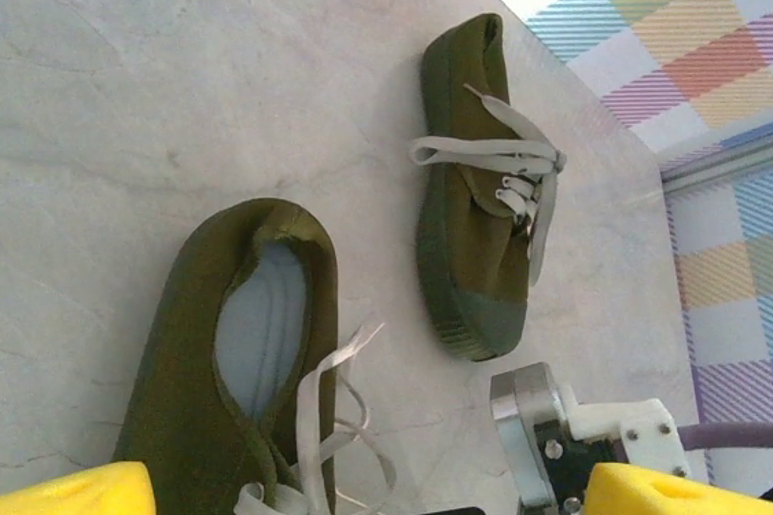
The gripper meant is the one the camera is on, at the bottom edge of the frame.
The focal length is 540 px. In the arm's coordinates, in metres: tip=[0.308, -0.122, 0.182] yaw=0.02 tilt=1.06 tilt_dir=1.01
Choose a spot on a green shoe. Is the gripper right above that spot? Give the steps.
Green shoe: pixel (490, 197)
Going straight down, the gripper lands at: (70, 494)
Offset right in the image: about 0.212 m
Offset up in the image: about 0.185 m
Image right, in the arm's axes = (cos(yaw), sin(yaw)) = (cos(0.02), sin(0.02)) = (1.000, 0.020)
Image up, in the arm's axes = (-sin(yaw), cos(yaw)) = (-0.020, 1.000)
Move = offset right * image right + offset up * image up = 0.212 * (1.000, 0.020) + 0.185 * (-0.020, 1.000) = (0.208, 0.189) m
Goal = tip + move = (0.308, -0.122) + (0.208, 0.189) = (0.516, 0.067) m
Distance to move = sqrt(0.208^2 + 0.189^2) = 0.281 m
Lined up (within 0.02 m)? 0.281 >= 0.02, so no
